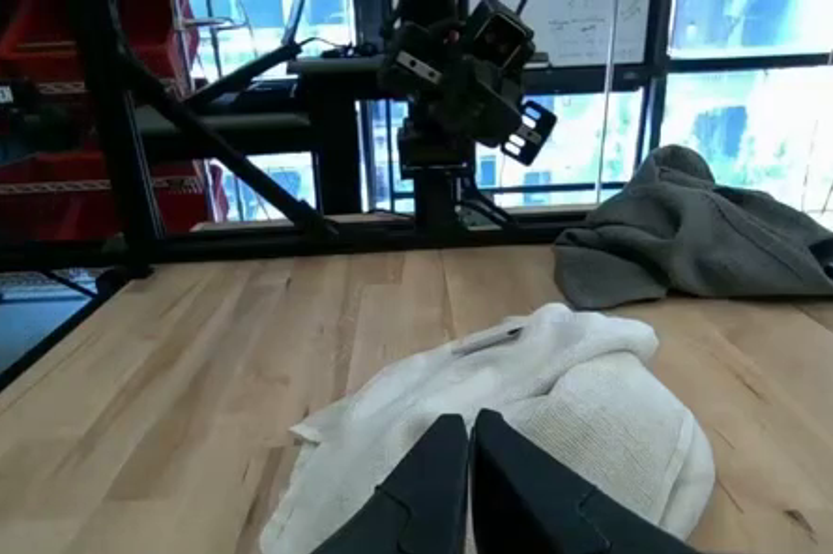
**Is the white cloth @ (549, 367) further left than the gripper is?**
no

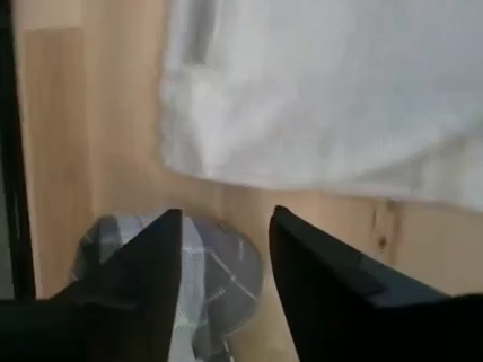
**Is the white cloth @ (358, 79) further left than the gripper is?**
no

